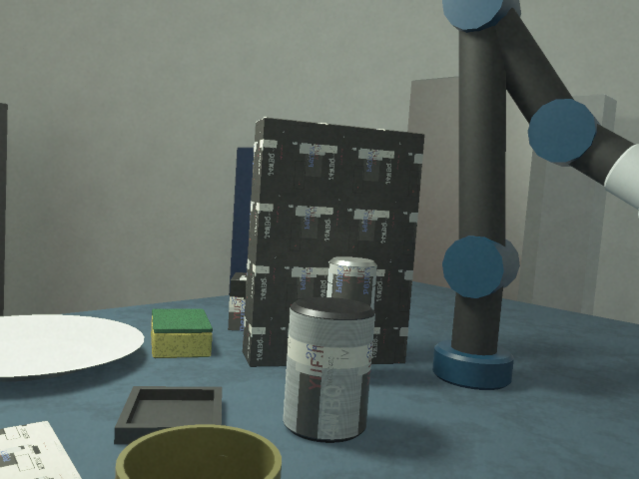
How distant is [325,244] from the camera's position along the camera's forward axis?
66.7 centimetres

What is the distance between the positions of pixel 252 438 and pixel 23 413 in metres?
0.319

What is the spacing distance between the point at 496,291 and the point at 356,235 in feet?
0.562

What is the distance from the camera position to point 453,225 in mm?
1716

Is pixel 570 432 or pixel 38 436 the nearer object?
pixel 38 436

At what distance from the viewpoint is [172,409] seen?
0.515m

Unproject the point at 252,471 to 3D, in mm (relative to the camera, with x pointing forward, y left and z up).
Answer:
(272, 32, -110)

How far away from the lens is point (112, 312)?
87.1 cm

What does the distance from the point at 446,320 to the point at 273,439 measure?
563 millimetres

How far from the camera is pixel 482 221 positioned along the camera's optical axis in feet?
2.084

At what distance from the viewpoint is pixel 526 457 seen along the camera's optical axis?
47.4cm

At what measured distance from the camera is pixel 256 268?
0.648 m

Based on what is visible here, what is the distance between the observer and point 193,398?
54.0cm

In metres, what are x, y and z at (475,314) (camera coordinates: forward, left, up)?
(0.643, -0.176, -0.085)

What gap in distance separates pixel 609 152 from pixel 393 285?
0.911 feet

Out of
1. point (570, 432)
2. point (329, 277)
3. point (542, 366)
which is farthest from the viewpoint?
point (542, 366)

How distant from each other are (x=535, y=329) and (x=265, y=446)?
0.792m

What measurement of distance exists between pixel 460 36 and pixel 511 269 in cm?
27.1

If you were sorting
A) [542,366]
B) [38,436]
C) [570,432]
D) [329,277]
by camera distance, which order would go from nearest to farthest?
1. [38,436]
2. [570,432]
3. [329,277]
4. [542,366]

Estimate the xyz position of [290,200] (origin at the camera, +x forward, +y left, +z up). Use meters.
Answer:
(0.650, 0.033, 0.045)

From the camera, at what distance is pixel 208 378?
611 millimetres

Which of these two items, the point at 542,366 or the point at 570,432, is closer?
the point at 570,432

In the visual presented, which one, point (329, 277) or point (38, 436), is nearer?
point (38, 436)
